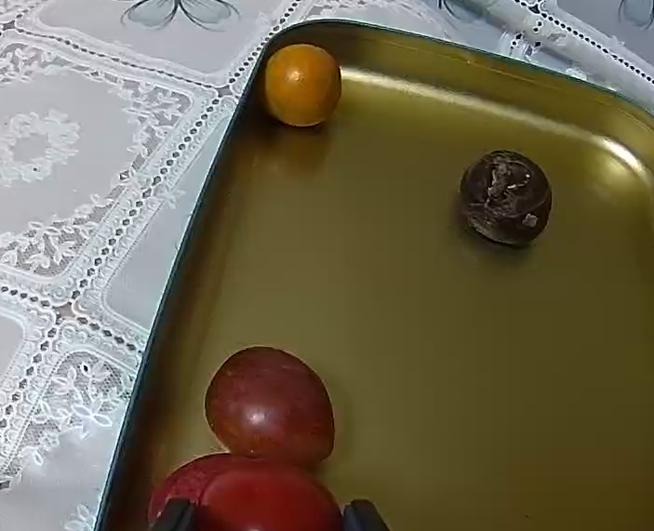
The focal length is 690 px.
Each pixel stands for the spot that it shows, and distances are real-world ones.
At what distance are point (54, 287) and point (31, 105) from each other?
0.109m

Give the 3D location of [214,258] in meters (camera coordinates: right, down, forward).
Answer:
(-0.043, -0.003, 0.265)

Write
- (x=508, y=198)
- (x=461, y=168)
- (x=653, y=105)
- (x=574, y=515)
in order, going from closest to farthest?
(x=574, y=515), (x=508, y=198), (x=461, y=168), (x=653, y=105)

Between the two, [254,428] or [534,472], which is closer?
[254,428]

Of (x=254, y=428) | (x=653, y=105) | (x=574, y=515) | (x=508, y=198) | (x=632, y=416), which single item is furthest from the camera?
(x=653, y=105)

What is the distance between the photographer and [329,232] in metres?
0.289

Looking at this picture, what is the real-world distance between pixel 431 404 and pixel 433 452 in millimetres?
19

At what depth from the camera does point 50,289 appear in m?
0.249

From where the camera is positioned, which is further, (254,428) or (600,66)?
(600,66)

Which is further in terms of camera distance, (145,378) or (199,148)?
(199,148)

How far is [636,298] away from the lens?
296 mm

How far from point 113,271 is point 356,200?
10.8 cm

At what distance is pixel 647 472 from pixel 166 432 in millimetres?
185

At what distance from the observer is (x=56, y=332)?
0.240 m

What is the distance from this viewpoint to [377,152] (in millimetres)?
318

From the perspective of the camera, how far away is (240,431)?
207 millimetres

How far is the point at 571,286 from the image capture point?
0.293 m

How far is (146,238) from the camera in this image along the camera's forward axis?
0.269 metres

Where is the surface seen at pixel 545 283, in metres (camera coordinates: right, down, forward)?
(0.095, 0.006, 0.292)

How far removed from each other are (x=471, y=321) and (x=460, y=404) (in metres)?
0.037

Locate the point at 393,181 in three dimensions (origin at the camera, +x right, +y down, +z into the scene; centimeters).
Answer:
(3.0, -3.8, 31.0)

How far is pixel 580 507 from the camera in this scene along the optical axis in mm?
235

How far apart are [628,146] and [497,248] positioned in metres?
0.109
